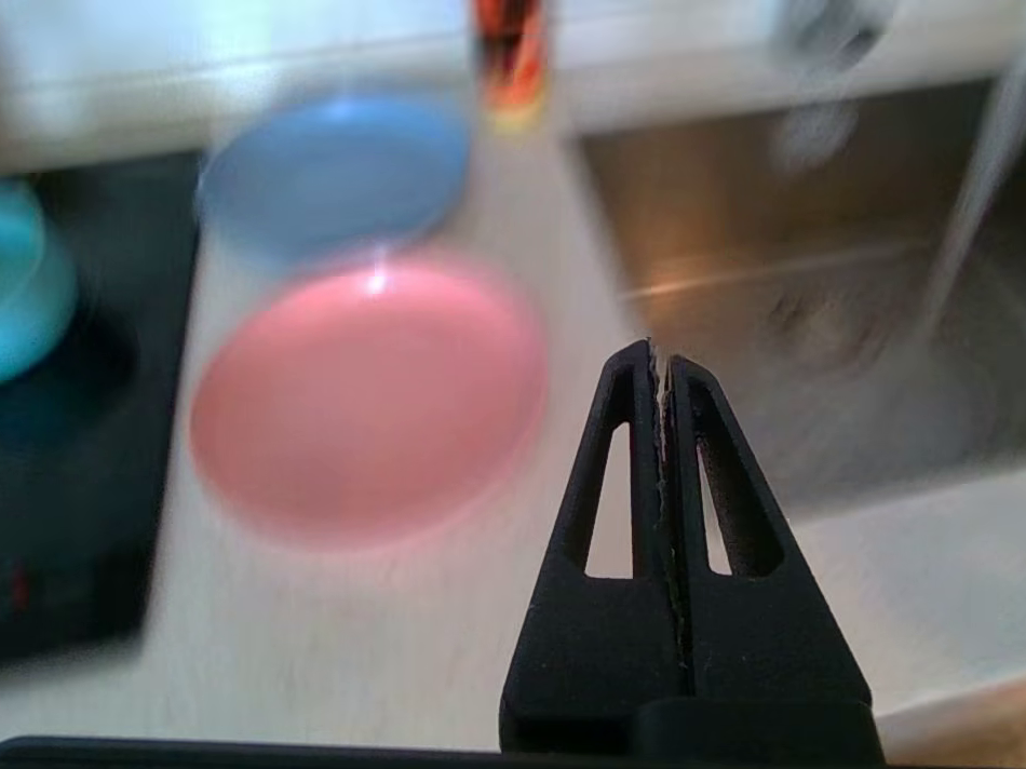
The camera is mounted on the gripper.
To move the blue plate at pixel (339, 176) onto the spot where the pink plate at pixel (368, 406) is, which way and how far in camera left/right, up/down and forward/back? Right 2.5 inches, down 7.2 inches and back 5.1 inches
Is the pink plate at pixel (368, 406) too wide to be grasped by fingers that can open only to 18 inches? Return a boolean. False
